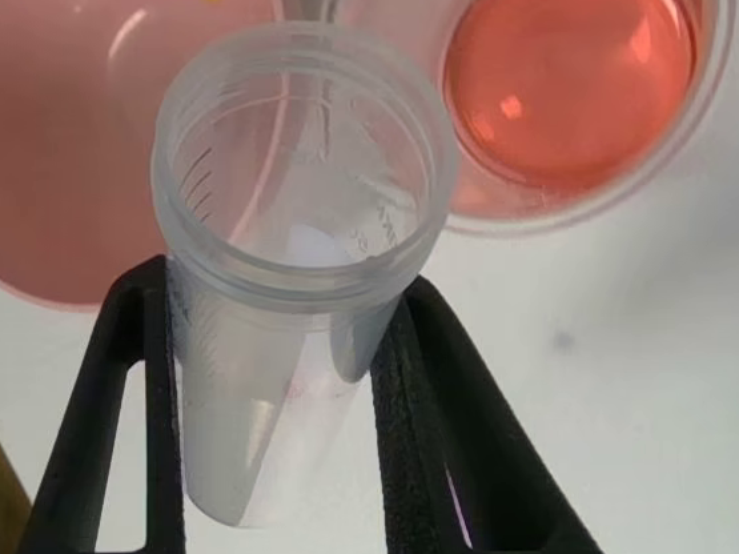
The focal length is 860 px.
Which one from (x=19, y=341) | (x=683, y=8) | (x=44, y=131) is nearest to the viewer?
(x=683, y=8)

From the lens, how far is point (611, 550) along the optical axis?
0.30m

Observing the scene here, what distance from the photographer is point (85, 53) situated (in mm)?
320

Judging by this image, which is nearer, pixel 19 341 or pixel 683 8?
pixel 683 8

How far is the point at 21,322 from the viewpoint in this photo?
36.7 cm

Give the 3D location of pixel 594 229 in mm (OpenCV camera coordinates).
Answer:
(68, -14, 290)

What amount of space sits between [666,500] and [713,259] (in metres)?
0.08

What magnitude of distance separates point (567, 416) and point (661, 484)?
0.113 feet

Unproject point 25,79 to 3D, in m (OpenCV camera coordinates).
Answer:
(-0.131, -0.076, 0.313)

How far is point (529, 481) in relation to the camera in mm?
88

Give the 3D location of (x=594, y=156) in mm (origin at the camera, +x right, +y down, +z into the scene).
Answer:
(67, -37, 284)

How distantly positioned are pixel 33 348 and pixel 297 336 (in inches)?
11.76

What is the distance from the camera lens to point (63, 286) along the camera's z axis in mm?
275

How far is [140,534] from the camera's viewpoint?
14.29 inches

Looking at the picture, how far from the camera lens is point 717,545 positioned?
11.51 inches

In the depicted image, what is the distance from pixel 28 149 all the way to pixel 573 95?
0.19 metres

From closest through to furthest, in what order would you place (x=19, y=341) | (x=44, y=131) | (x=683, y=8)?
1. (x=683, y=8)
2. (x=44, y=131)
3. (x=19, y=341)

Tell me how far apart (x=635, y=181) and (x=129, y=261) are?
0.16m

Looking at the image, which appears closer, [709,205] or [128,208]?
[709,205]

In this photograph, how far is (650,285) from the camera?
0.941 feet

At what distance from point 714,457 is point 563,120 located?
11.4cm

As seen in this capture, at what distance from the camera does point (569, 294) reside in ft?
0.96
